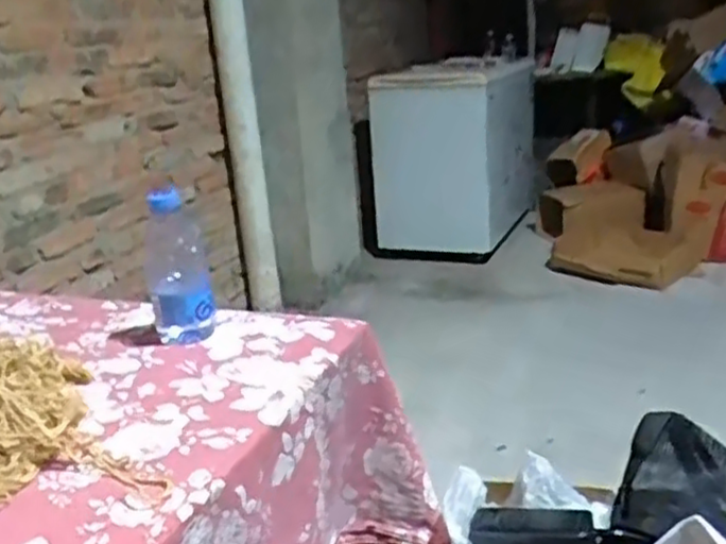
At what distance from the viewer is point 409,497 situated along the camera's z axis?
34.82 inches

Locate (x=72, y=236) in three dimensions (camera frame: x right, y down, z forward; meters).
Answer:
(-0.766, -0.094, 2.028)

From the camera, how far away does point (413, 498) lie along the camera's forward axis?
884 mm

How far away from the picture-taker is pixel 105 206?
205.7 cm

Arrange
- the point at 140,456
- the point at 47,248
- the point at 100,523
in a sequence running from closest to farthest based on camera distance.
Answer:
the point at 100,523 → the point at 140,456 → the point at 47,248

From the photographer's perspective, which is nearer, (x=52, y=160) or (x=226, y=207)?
(x=52, y=160)

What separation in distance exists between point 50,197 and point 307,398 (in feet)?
4.902

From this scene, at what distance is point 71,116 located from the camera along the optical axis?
209.5cm

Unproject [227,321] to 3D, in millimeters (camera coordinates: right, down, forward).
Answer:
(-156, 57, 884)

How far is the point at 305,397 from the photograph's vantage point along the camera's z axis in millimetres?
716

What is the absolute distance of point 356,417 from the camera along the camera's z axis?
850 mm

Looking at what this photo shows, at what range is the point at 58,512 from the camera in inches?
21.95

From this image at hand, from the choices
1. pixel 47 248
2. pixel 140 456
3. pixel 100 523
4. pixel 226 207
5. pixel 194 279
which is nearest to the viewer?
pixel 100 523

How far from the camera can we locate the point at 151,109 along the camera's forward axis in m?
2.284

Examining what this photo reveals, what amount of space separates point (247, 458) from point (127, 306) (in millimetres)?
414

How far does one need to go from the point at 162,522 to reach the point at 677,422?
1.893 ft

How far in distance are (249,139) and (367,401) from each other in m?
2.149

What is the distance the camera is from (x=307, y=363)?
76.7cm

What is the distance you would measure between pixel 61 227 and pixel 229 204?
0.799 metres

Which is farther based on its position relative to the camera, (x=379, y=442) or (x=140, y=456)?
(x=379, y=442)

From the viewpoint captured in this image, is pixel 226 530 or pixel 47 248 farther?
pixel 47 248

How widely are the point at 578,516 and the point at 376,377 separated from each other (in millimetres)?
263

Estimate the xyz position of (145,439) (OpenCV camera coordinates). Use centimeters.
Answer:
(-18.3, 14.1, 64.7)
